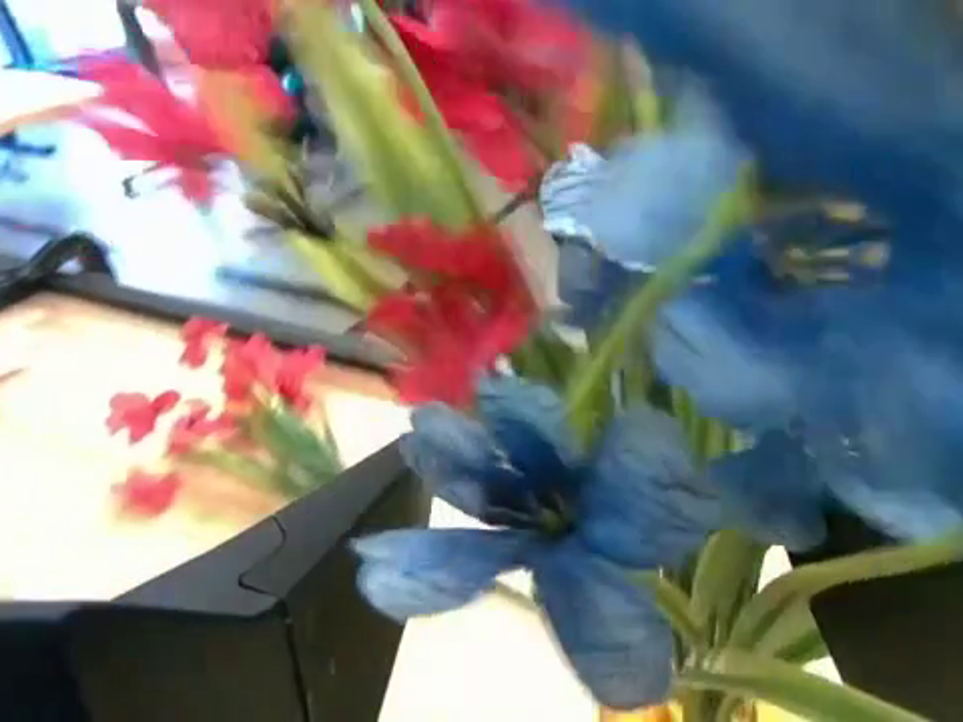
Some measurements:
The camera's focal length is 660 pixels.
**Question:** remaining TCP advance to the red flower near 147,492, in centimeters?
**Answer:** 24.7

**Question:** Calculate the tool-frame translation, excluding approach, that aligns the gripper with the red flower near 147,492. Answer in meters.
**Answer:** left by 0.262 / down by 0.163

